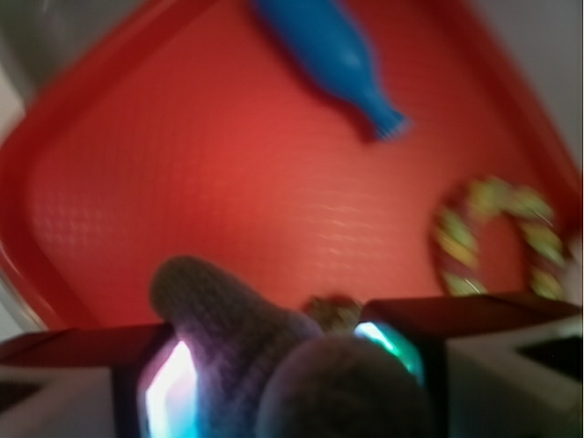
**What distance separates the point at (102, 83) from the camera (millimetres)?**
Roughly 149 mm

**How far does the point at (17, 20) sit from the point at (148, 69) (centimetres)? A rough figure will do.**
Roughly 9 cm

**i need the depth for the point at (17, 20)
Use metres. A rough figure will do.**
Roughly 0.15 m

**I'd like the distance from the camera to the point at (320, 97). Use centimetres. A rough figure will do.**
Roughly 15 cm

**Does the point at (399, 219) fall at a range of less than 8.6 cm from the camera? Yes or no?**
No

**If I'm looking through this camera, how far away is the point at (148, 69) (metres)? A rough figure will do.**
Roughly 0.15 m

